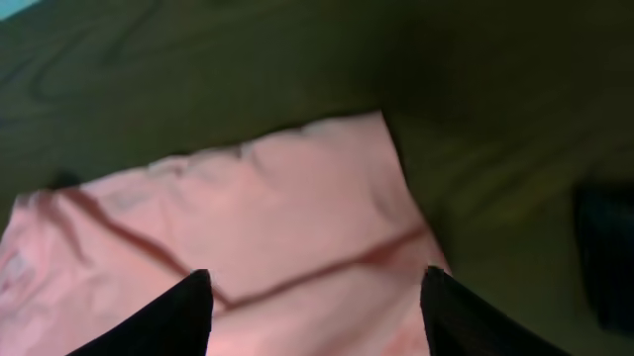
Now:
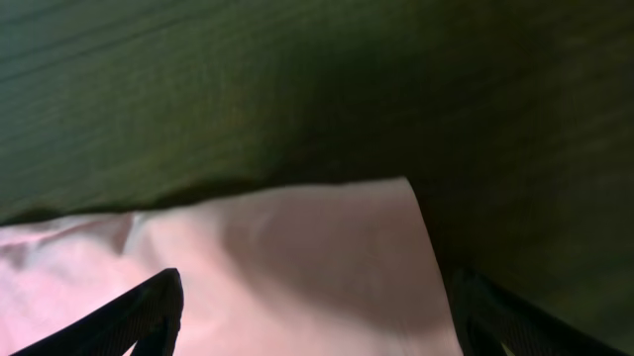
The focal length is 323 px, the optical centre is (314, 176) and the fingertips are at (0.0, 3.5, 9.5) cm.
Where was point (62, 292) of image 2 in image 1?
[205, 187]
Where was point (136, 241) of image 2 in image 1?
[248, 154]
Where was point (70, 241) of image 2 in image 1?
[208, 159]
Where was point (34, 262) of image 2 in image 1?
[188, 172]
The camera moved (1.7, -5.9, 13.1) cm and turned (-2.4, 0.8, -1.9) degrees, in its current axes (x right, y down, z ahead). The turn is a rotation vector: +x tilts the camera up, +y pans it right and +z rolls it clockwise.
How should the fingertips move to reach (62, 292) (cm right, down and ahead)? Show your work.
In image 1: (205, 187)
Lens distortion: small
With the camera's turn undone = (205, 187) rotated by (2.4, -0.8, 1.9) degrees = (200, 170)
Shift in x = 200 - 62 = 138 px
Pixels from centre = 200 - 314 = -114 px
Depth = (focal length · move right - pixels from centre · move ahead) / shift = (323 · 1.7 - (-114) · 13.1) / 138 = (549.1 - (-1493.4)) / 138 = 2042.5 / 138 = 14.8 cm
Right of the camera ≈ -11.7 cm
Down from the camera ≈ 5.4 cm
Offset = (right, down, depth) - fingertips = (-11.7, 5.4, 14.8) - (0.0, 3.5, 9.5) = (-11.7, 1.9, 5.3) cm
Is that point where the fingertips would close? no
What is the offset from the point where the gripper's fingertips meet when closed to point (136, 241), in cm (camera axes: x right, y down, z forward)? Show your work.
In image 1: (248, 154)
Lens distortion: small
With the camera's turn undone = (248, 154) rotated by (2.4, -0.8, 1.9) degrees = (244, 138)
Shift in x = 244 - 136 = 108 px
Pixels from centre = 244 - 314 = -70 px
Depth = (focal length · move right - pixels from centre · move ahead) / shift = (323 · 1.7 - (-70) · 13.1) / 108 = (549.1 - (-917)) / 108 = 1466.1 / 108 = 13.6 cm
Right of the camera = (x - centre x) · depth / focal length = (136 - 314) · 13.6 / 323 = -7.5 cm
Down from the camera = (y - centre y) · depth / focal length = (241 - 176) · 13.6 / 323 = 2.7 cm
Offset = (right, down, depth) - fingertips = (-7.5, 2.7, 13.6) - (0.0, 3.5, 9.5) = (-7.5, -0.8, 4.1) cm
Is that point where the fingertips would close? no
